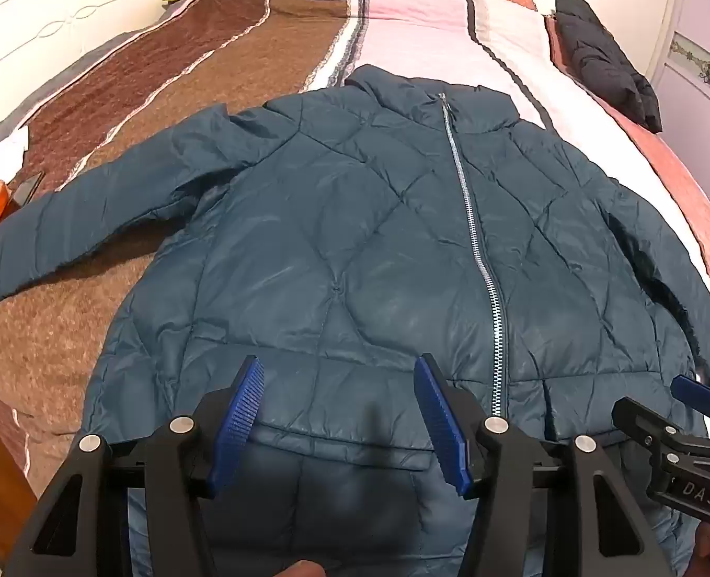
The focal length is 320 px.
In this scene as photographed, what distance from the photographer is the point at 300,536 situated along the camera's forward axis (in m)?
0.125

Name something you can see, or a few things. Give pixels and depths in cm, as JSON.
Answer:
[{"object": "teal puffer jacket", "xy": [340, 255], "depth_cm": 21.4}, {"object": "bed", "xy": [183, 98], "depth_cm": 38.4}]

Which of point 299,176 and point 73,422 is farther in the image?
point 299,176

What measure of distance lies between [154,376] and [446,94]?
1.440 ft

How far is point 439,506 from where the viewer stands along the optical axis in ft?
0.463

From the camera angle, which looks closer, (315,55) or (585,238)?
(585,238)

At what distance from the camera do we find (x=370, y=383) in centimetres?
17.4

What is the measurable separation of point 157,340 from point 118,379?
0.037 metres

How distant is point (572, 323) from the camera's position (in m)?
0.200

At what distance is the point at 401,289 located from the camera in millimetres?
204

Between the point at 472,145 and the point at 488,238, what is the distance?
0.141 meters

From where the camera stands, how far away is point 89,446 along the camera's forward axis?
0.172ft

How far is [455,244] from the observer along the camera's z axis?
0.236m

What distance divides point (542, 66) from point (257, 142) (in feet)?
3.023

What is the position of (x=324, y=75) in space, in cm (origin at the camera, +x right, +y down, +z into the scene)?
(-4.3, -33.9, 42.9)

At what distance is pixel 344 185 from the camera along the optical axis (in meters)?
0.255

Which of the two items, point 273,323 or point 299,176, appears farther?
point 299,176

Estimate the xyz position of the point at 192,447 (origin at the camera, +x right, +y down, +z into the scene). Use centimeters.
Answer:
(-3.9, 3.9, 6.4)
